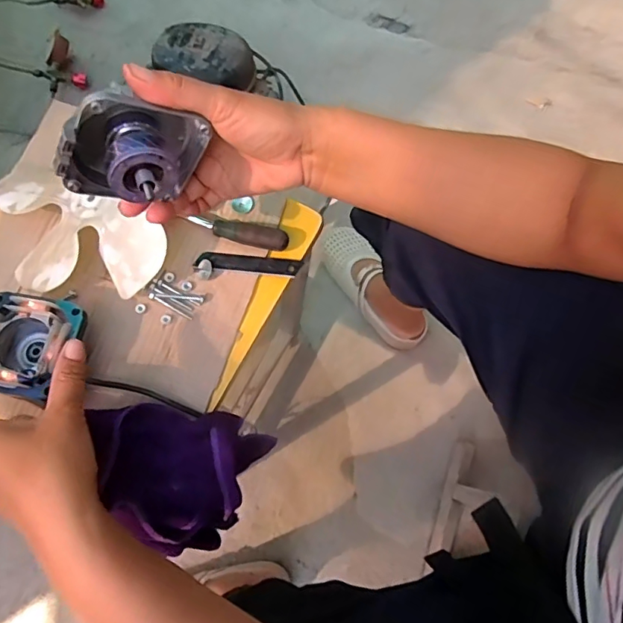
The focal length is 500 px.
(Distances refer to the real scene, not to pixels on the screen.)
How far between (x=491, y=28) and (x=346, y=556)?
43.50 inches

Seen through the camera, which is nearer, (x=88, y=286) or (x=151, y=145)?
(x=151, y=145)

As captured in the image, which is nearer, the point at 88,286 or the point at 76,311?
the point at 76,311

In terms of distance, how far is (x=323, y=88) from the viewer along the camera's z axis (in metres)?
1.107

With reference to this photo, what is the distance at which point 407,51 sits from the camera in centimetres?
108.9

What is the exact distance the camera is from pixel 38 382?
38.0 cm

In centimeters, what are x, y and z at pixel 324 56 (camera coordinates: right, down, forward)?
(2.7, -56.2, 110.3)

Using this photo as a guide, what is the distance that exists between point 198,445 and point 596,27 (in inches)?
47.52

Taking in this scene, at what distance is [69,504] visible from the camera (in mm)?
275

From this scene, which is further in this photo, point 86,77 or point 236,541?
point 86,77

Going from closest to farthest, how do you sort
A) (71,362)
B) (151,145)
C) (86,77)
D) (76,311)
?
(151,145) < (71,362) < (76,311) < (86,77)

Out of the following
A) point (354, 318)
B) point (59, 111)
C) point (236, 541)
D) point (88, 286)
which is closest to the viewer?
point (88, 286)

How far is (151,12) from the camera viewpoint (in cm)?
110.2

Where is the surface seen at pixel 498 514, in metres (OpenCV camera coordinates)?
(0.185, 0.203, 0.519)

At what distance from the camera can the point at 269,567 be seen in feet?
2.536

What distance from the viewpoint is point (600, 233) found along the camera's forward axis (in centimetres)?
34.6

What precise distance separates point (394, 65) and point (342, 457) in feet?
2.685

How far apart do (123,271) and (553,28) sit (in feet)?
3.585

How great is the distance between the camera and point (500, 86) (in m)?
1.090

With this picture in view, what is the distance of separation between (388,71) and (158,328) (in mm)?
886

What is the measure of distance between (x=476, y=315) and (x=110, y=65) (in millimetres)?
982

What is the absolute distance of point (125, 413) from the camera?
380 mm

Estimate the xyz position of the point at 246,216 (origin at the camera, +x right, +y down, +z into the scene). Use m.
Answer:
(-0.063, -0.091, 0.478)
